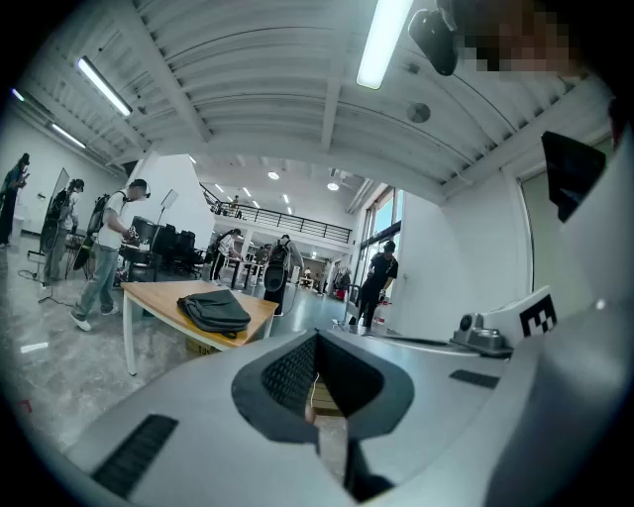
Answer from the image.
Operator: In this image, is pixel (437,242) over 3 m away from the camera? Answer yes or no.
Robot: no
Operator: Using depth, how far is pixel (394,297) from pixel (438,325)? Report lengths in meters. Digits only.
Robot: 1.26
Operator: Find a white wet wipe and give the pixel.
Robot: not in frame
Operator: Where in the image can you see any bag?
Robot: (215,311)
